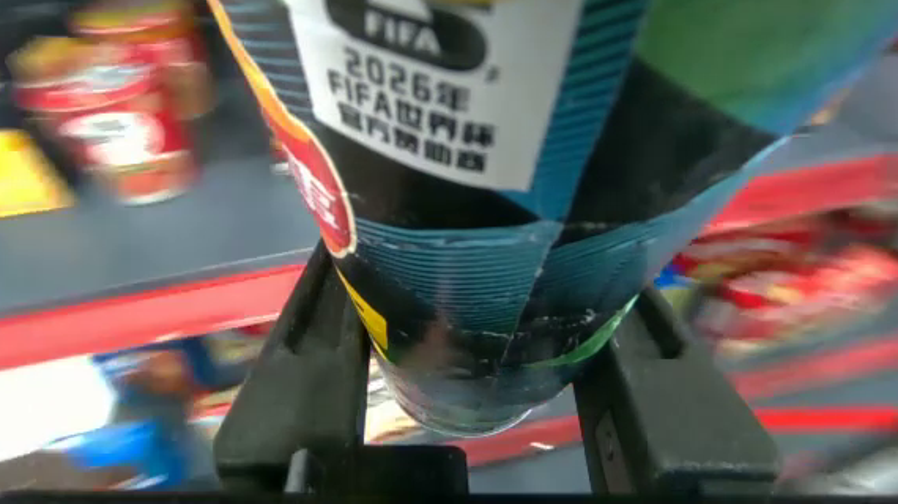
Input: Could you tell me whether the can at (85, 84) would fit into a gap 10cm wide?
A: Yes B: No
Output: A
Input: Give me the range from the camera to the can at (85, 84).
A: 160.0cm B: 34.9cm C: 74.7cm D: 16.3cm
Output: B
